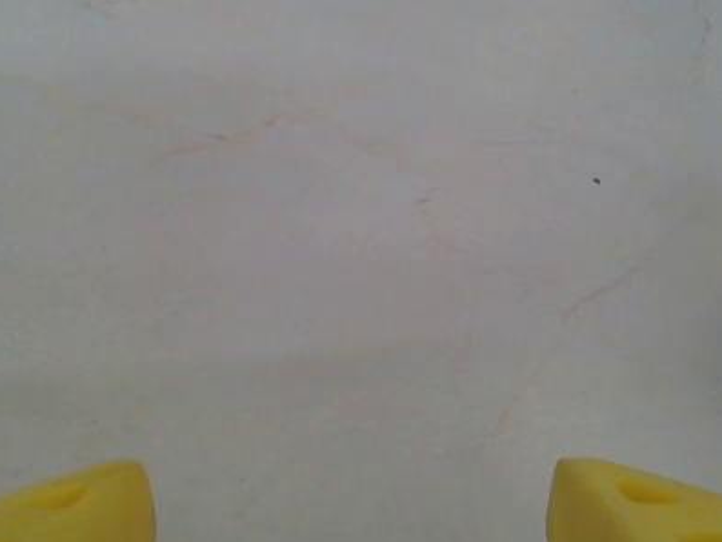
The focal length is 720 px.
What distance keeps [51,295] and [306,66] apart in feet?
0.29

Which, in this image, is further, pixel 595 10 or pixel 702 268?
pixel 595 10

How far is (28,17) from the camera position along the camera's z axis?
0.552ft

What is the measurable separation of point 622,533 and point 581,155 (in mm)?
143

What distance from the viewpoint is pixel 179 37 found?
179mm

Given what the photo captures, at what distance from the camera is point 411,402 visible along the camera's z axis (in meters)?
0.15

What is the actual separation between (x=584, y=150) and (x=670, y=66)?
0.06 meters

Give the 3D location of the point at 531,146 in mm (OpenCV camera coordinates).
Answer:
(47, -34, 195)

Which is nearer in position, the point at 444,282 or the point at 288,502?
the point at 288,502

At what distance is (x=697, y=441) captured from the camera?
0.547 ft

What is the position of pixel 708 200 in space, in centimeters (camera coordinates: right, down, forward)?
(9.9, -2.0, 20.5)

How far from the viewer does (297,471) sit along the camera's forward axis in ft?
0.45

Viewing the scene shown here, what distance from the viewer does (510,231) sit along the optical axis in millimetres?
180

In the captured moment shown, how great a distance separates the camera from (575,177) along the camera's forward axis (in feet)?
0.64

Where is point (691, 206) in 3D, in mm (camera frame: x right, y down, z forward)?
(93, -18, 202)

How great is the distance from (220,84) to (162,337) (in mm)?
69

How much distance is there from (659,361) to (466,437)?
0.06 meters

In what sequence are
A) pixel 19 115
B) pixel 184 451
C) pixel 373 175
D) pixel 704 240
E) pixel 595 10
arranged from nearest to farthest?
1. pixel 184 451
2. pixel 19 115
3. pixel 373 175
4. pixel 704 240
5. pixel 595 10

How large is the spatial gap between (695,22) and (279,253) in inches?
7.10

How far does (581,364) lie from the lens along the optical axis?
0.549 feet

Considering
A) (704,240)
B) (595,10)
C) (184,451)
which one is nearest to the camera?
(184,451)

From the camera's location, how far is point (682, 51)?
0.773ft

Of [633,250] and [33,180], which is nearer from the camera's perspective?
[33,180]
